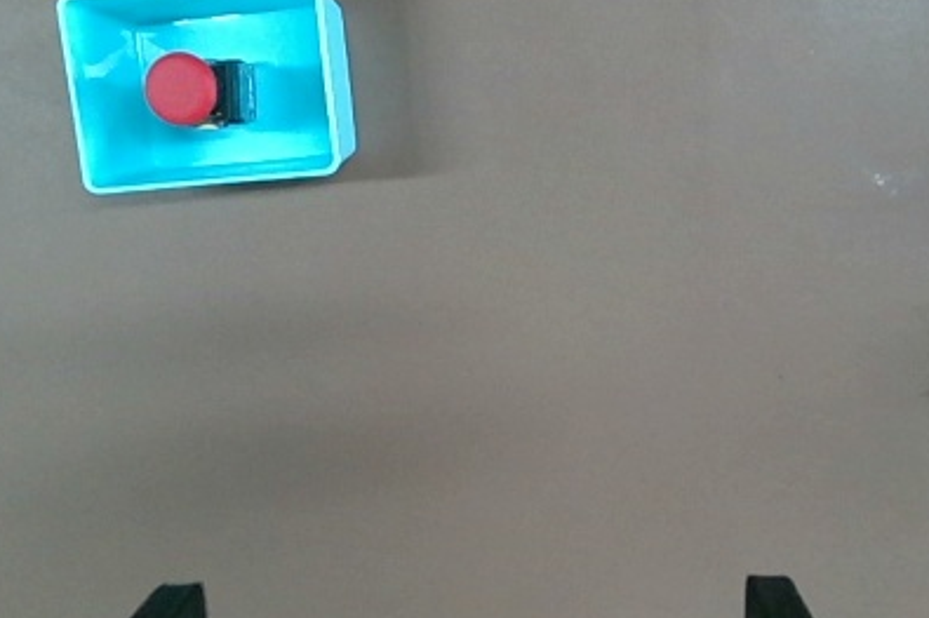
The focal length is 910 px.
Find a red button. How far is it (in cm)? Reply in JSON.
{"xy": [179, 81], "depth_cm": 47.9}
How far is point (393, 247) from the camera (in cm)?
56.9
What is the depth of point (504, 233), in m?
0.566
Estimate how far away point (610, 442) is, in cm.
58.3
